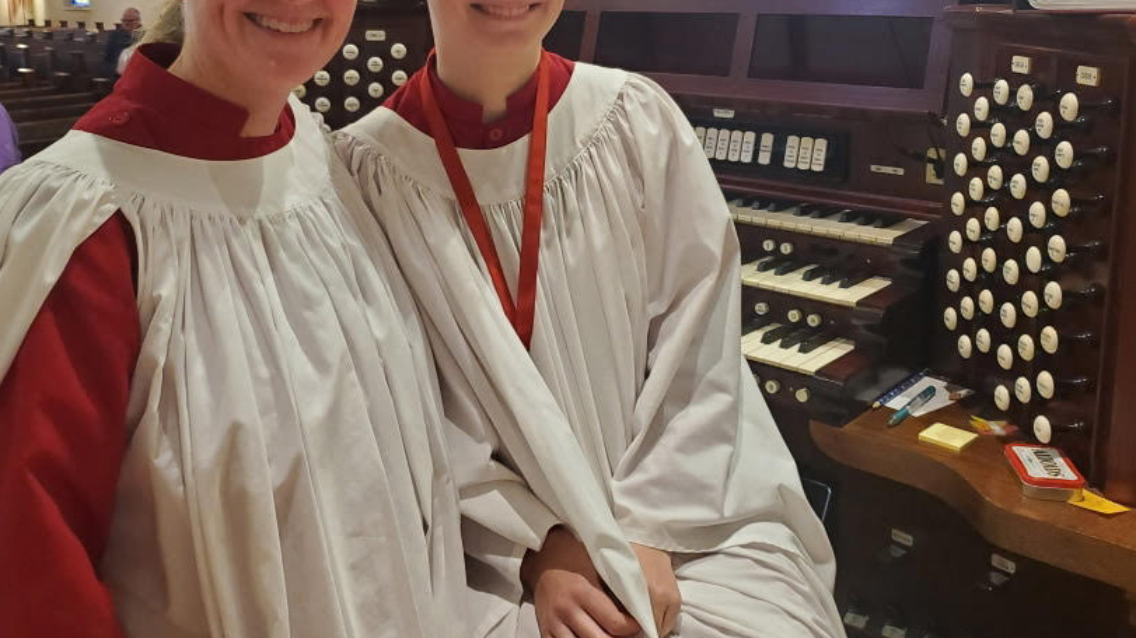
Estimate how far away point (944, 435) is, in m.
2.17
